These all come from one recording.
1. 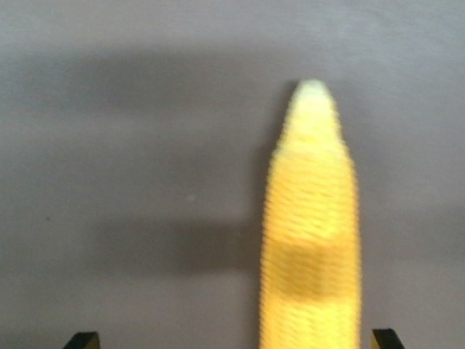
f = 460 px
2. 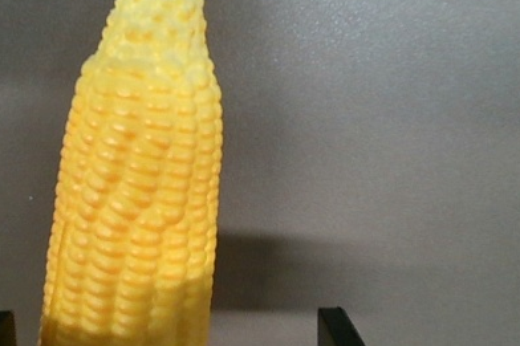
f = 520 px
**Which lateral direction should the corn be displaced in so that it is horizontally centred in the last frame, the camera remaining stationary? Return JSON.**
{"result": "right"}

